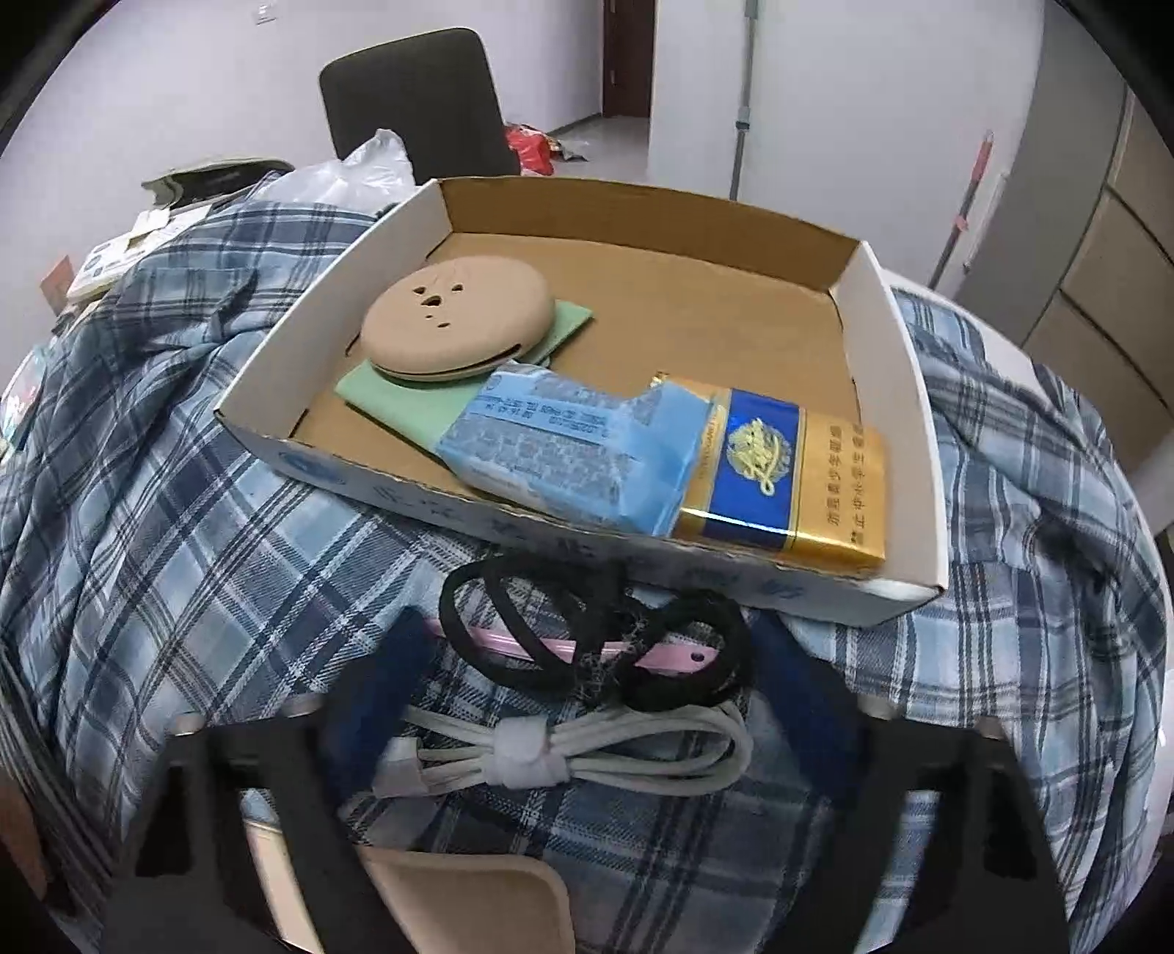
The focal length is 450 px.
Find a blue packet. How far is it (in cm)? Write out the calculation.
Location: (572, 452)
Endpoints: (556, 517), (580, 384)
Apparent span = √((580 - 556)² + (517 - 384)²) = 135 px
Actual span ≈ 3.5 cm
Distance = focal length · actual span / apparent span = 450 · 3.5 / 135 = 11.7 cm
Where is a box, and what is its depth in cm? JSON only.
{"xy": [695, 286], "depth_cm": 20.4}
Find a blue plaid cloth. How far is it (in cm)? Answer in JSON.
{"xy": [242, 574], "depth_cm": 13.3}
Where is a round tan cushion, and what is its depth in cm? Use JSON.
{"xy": [458, 316], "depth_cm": 16.2}
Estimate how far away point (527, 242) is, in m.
0.227
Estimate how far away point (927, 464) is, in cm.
10.9
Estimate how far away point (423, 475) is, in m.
0.152
